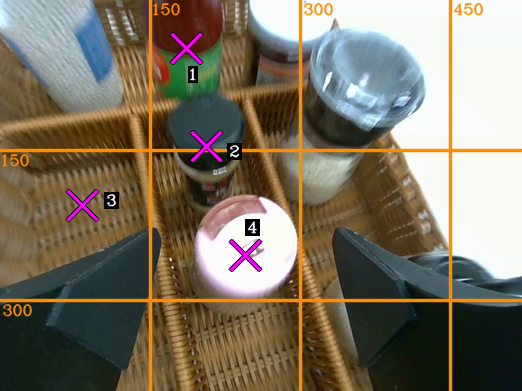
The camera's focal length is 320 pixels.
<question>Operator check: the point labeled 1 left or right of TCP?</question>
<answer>Left.</answer>
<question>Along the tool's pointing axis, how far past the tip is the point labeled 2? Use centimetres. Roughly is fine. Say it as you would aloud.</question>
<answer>Four centimetres.</answer>
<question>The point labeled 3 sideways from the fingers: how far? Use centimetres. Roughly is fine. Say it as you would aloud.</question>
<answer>Thirteen centimetres left.</answer>
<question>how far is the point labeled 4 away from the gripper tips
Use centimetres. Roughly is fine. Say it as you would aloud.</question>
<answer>One centimetre.</answer>
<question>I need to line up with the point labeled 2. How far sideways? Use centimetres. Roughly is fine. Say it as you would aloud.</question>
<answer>Two centimetres left.</answer>
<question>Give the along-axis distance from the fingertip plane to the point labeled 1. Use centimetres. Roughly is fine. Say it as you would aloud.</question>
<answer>Twelve centimetres.</answer>
